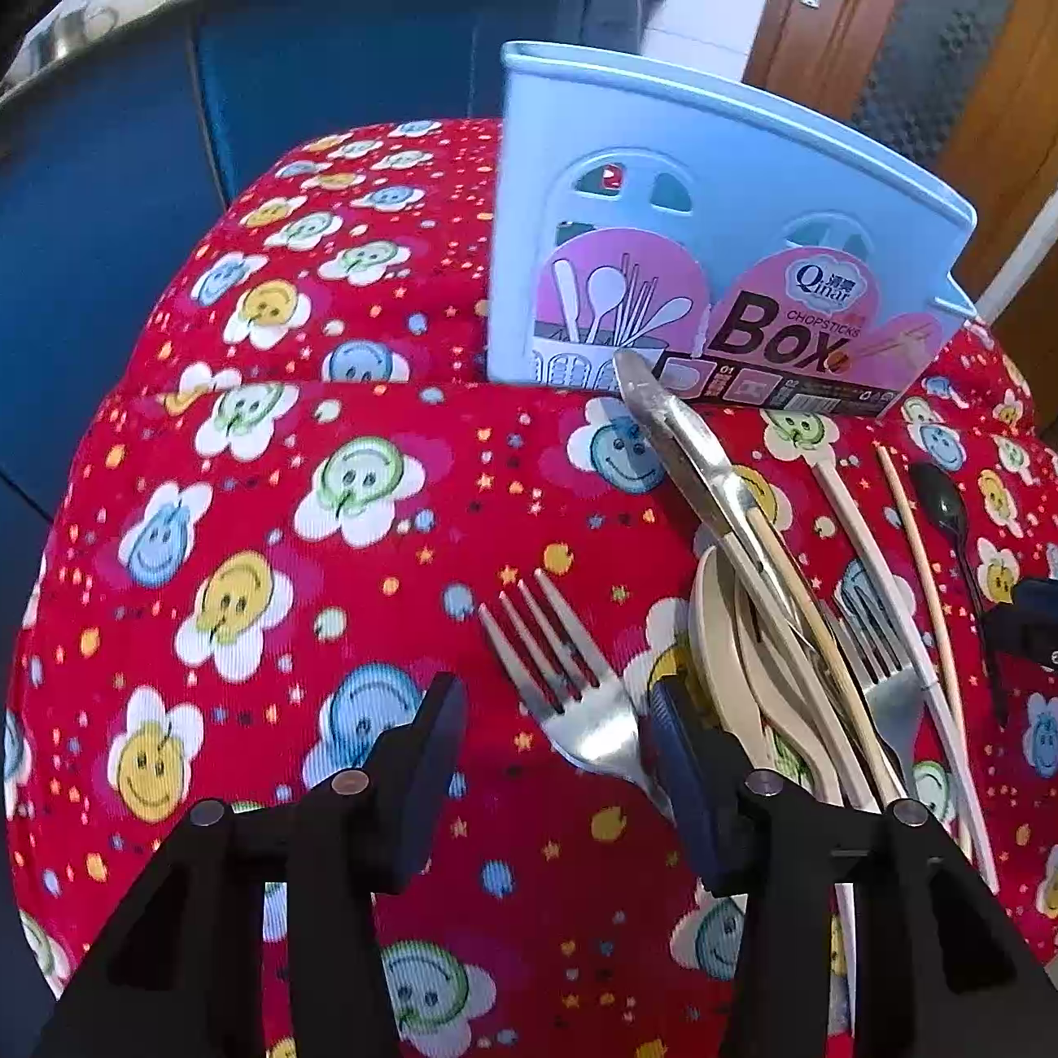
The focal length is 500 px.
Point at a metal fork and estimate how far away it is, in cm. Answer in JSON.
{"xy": [585, 718], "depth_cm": 12.5}
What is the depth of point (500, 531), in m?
0.14
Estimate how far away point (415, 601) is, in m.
0.13
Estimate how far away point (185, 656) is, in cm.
11.5
